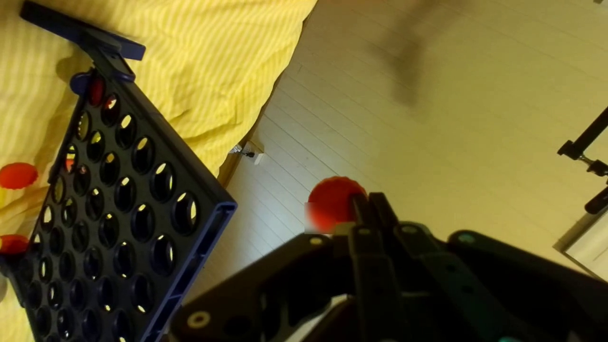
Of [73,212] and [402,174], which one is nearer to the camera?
[73,212]

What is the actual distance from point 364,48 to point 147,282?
1.464 m

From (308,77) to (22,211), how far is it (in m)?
1.439

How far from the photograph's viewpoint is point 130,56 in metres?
0.342

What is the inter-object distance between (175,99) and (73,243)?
18.7 cm

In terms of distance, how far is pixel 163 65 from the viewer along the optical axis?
1.255ft

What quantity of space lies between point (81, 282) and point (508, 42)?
1.431m

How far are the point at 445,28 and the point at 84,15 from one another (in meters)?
1.342

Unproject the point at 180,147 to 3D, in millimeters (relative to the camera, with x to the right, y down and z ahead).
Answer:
(-84, -18, 232)

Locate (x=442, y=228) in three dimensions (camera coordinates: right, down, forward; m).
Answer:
(0.546, 0.220, 1.403)

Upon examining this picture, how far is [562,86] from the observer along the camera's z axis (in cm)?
117.5

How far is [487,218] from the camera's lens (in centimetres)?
131.7

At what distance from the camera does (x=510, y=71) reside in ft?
4.096

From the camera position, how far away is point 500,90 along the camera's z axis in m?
1.269

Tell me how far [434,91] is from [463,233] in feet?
4.542

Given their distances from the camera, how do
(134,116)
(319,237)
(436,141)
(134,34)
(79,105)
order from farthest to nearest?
(436,141) > (134,34) > (79,105) > (134,116) > (319,237)

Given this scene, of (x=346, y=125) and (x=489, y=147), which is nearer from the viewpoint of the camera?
(x=489, y=147)

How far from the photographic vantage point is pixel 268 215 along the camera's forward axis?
187.2 centimetres

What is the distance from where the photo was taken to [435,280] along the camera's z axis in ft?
0.307

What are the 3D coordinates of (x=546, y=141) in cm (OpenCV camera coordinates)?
(82.8, -11.0, 120.8)

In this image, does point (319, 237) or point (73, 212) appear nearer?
point (319, 237)

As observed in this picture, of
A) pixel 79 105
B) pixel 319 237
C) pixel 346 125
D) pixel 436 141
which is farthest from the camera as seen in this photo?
pixel 346 125

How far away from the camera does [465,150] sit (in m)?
1.344
